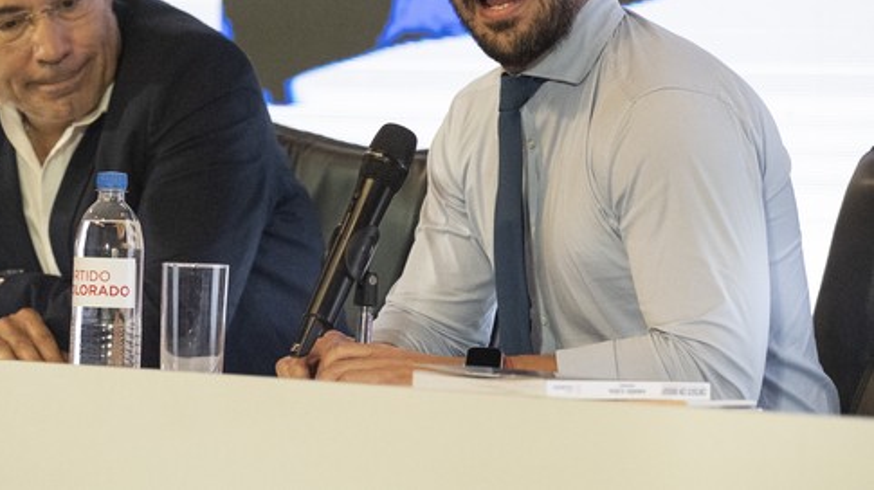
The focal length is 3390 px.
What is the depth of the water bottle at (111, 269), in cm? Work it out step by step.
Opposite edges: (110, 171), (105, 367)
Physical size ≈ 24.8 cm
Size in the image = √((110 − 105)² + (367 − 171)²) = 196 px
Distance from the camera = focal length × physical size ÷ size in the image = 3390 × 24.8 ÷ 196 = 428.9 cm
